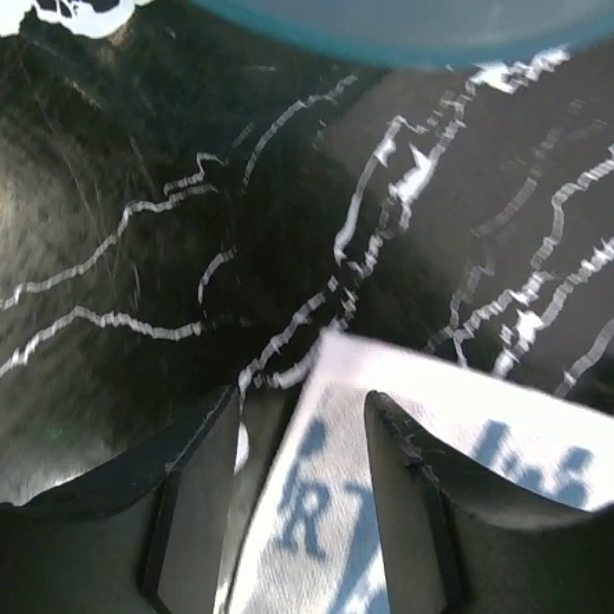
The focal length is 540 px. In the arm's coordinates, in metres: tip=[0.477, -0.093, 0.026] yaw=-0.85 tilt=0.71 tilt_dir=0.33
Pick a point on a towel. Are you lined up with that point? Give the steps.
Towel: at (514, 451)
Going straight down, the gripper lands at: (287, 392)
Error right in the image ≈ 0.083 m
Error up in the image ≈ -0.029 m
Image right, in the arm's axes = (cos(yaw), sin(yaw)) = (cos(-0.85), sin(-0.85)) = (0.660, -0.751)
Image up, in the arm's axes = (-sin(yaw), cos(yaw)) = (0.751, 0.660)
Move = error right · image right + error up · image up = 0.083 · (0.660, -0.751) + (-0.029) · (0.751, 0.660) = (0.033, -0.081) m
New position = tip + move = (0.477, -0.093) + (0.033, -0.081) = (0.510, -0.174) m
Distance to move = √(0.033² + (-0.081)²) = 0.087 m
Lined up (within 0.02 m)? 0.087 ≥ 0.02, so no
